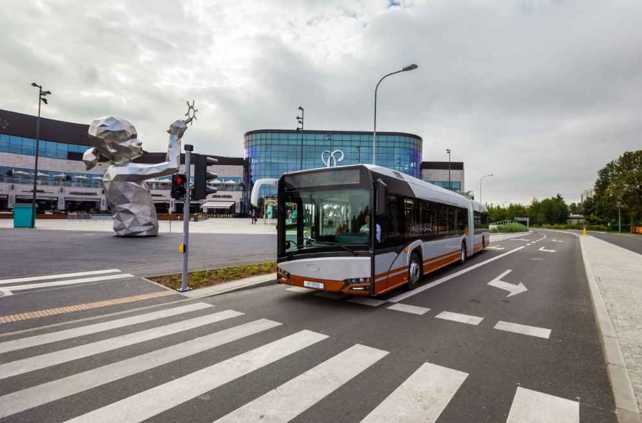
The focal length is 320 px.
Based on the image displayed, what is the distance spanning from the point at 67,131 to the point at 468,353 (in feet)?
273

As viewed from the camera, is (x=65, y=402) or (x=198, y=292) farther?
(x=198, y=292)

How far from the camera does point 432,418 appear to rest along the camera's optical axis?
2.84m

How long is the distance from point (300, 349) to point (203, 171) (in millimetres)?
5103

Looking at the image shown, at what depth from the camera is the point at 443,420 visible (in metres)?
2.82

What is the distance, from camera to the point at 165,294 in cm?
727

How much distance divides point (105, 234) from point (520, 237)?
40.4 meters

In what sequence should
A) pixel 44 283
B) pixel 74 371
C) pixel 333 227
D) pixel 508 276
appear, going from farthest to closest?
pixel 508 276 > pixel 44 283 > pixel 333 227 > pixel 74 371

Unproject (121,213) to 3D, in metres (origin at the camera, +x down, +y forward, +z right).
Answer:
(0.10, 20.64, -12.78)

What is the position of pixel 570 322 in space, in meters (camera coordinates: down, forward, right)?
(1.95, 5.68, 4.40)

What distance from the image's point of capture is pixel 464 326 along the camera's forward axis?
5.39 meters

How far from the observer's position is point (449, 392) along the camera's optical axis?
3.28 metres

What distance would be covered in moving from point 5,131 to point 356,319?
79.4 metres

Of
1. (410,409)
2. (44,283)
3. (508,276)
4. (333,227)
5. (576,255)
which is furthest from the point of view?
(576,255)

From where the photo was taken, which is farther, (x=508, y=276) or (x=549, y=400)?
(x=508, y=276)

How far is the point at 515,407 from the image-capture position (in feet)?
9.89

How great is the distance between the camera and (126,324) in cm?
529

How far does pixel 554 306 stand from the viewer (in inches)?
264

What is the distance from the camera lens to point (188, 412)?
9.52 ft

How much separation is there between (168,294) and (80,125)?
78.0 meters

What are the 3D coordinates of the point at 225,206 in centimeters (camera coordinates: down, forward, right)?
(-124, 7300, -2166)

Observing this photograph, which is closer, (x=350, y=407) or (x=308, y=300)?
(x=350, y=407)

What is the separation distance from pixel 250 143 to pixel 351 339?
231ft
